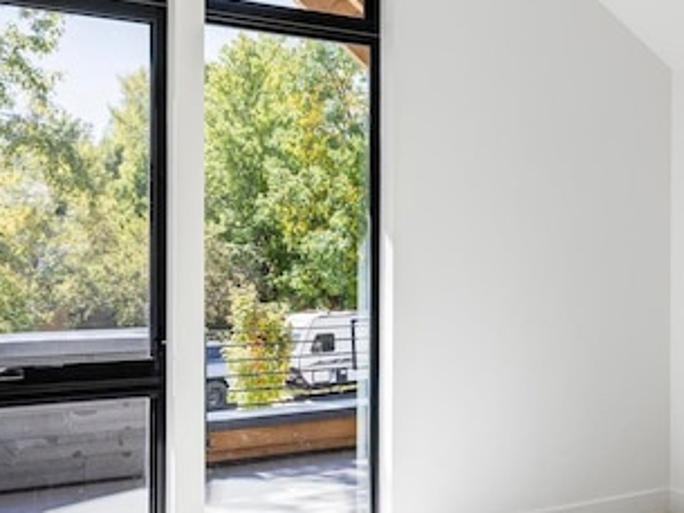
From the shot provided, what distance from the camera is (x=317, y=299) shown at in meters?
4.16

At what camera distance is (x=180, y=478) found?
3752mm

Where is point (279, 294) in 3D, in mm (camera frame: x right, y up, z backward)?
(-243, -153, -4077)

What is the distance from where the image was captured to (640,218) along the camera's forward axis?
483cm

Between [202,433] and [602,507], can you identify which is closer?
[202,433]

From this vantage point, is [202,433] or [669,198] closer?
[202,433]

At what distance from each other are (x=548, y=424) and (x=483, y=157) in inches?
49.1

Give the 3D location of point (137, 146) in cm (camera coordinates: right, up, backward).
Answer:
(-74, 40, -384)

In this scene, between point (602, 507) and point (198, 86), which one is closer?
point (198, 86)

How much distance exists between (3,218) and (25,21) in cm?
69

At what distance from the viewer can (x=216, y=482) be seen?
4.01 meters

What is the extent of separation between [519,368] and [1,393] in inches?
83.8

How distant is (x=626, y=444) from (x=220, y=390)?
2.02 meters

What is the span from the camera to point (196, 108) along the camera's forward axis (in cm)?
382

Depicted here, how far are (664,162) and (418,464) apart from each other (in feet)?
6.46

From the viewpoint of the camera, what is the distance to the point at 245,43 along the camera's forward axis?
4082 mm

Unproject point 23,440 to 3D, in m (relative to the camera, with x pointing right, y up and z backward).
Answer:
(-1.09, -0.64, -3.65)

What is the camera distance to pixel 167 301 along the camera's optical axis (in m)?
3.82

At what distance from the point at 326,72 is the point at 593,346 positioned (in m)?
1.76

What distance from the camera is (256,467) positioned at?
13.5 ft

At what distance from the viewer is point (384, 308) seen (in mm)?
4201
